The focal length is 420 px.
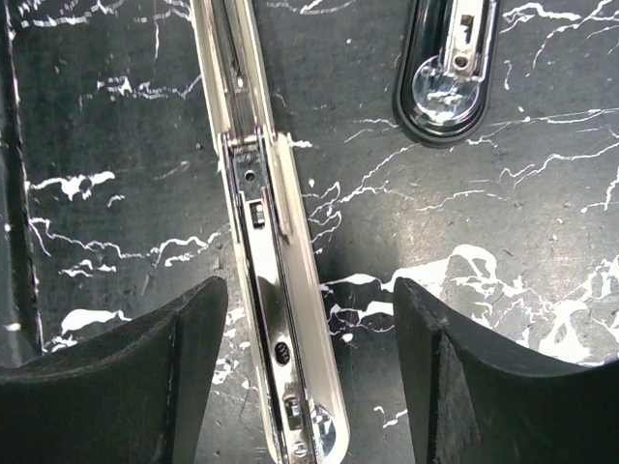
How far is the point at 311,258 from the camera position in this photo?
19.1 centimetres

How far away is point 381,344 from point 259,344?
0.06m

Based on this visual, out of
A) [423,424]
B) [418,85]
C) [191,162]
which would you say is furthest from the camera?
[191,162]

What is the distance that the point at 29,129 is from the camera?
208 millimetres

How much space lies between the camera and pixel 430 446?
0.305ft

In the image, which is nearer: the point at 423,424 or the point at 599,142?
the point at 423,424

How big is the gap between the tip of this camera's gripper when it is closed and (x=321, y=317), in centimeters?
4.4

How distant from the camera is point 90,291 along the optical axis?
20.2 centimetres

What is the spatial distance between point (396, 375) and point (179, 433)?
11.2 centimetres

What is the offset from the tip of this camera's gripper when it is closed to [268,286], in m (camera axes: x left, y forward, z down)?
(0.016, 0.023, 0.003)

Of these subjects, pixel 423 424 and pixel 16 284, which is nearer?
pixel 423 424

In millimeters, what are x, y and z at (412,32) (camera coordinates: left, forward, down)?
(-47, 188, -90)

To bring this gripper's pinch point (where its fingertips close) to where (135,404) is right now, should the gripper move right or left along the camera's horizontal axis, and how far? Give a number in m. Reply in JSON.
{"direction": "left", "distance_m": 0.032}

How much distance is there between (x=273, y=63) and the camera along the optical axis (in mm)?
197

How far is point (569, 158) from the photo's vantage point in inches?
7.14

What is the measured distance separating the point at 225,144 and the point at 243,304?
7.2 cm

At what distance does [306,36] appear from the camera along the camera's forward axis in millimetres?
196

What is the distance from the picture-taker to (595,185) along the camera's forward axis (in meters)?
0.18

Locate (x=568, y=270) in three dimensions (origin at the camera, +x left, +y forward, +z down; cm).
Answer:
(-11.5, 18.0, 1.7)

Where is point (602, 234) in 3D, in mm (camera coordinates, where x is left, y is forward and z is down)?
(-130, 179, 1)

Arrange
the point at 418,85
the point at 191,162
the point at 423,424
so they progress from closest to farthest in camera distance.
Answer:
the point at 423,424 < the point at 418,85 < the point at 191,162

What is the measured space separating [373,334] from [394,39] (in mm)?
136

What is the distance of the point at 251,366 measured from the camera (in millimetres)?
193

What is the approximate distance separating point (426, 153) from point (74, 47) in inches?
6.91

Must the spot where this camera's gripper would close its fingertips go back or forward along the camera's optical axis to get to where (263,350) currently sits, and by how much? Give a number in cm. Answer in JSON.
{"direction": "forward", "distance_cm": 2.4}

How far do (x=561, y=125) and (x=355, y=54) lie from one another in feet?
0.32
